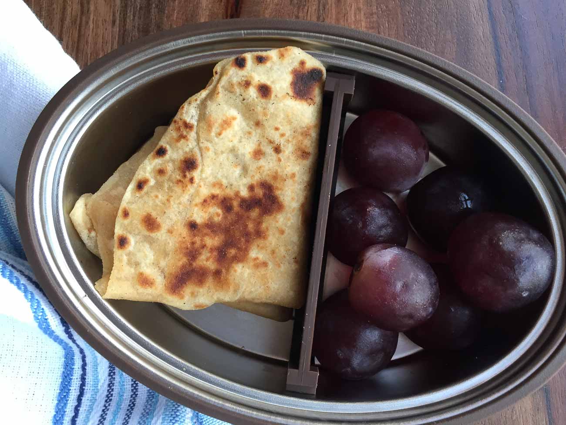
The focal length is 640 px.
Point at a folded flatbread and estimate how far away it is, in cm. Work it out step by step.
Position in the image: (227, 192)
Edges: (166, 303), (301, 51)
Apparent size = √((301 - 166)² + (303 - 51)²) = 286 px
Actual size ≈ 8.5 cm
Depth = focal length × actual size / apparent size = 640 × 8.5 / 286 = 19.0 cm
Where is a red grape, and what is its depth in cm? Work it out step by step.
Position in the image: (500, 261)
Edges: (450, 238), (549, 283)
Apparent size = √((549 - 450)² + (283 - 238)²) = 109 px
Actual size ≈ 3.0 cm
Depth = focal length × actual size / apparent size = 640 × 3.0 / 109 = 17.6 cm
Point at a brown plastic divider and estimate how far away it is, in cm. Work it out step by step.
Position in the image: (328, 185)
Edges: (300, 391), (341, 74)
Apparent size = √((341 - 300)² + (391 - 74)²) = 320 px
Actual size ≈ 9.1 cm
Depth = focal length × actual size / apparent size = 640 × 9.1 / 320 = 18.2 cm
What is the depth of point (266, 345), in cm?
20.6
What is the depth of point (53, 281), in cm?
17.5
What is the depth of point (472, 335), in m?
0.191
